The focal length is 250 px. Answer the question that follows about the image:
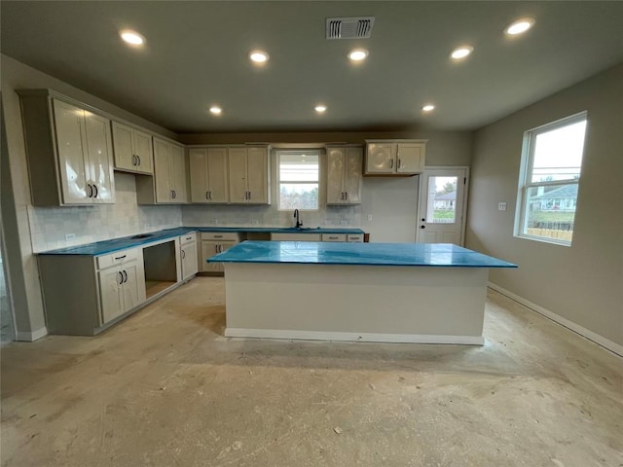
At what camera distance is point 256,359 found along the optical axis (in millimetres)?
2273

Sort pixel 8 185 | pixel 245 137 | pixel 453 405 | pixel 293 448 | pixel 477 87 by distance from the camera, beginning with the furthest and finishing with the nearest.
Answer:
1. pixel 245 137
2. pixel 477 87
3. pixel 8 185
4. pixel 453 405
5. pixel 293 448

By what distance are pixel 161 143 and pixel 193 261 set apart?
2052 millimetres

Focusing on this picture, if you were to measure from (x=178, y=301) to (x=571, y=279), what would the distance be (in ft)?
16.3

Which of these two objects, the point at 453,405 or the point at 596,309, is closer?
the point at 453,405

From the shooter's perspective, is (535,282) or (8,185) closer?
(8,185)

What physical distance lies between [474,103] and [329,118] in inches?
80.8

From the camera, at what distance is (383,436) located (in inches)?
60.6

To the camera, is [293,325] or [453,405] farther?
[293,325]

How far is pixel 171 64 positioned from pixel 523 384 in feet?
13.8

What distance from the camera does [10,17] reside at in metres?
1.80

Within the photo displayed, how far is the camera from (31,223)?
2467 millimetres

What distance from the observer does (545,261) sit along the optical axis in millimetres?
3209

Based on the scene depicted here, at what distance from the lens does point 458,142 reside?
4.80 meters

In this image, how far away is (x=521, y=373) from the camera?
2100 mm

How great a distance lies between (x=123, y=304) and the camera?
2.92 m

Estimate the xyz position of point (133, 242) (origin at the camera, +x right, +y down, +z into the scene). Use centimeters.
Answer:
(-225, 12, 316)

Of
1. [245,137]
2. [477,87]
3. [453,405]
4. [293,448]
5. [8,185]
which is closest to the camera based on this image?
[293,448]

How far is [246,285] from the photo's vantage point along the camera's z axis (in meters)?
2.57

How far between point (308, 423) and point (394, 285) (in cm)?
141

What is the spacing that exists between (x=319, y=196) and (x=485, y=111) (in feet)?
9.65

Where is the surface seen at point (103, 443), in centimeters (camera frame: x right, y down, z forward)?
(-124, 125, 148)

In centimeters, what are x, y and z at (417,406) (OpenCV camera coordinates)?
(75, 122, 176)
